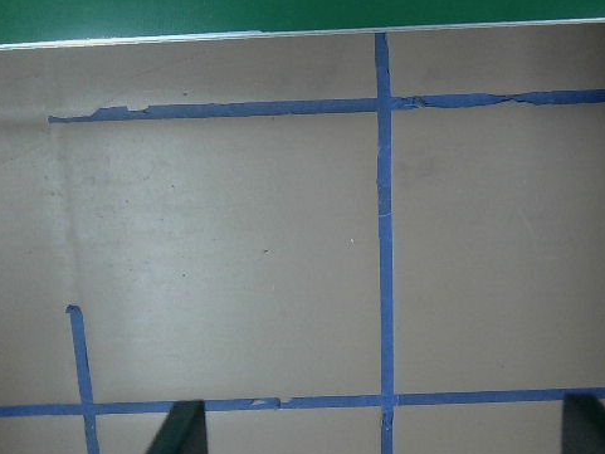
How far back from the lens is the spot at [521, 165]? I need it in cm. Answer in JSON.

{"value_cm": 43}

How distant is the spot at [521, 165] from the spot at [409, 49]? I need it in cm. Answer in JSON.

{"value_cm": 12}

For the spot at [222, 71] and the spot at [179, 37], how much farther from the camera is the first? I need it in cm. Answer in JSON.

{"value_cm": 7}

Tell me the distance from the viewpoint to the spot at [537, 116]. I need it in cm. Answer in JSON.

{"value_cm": 42}

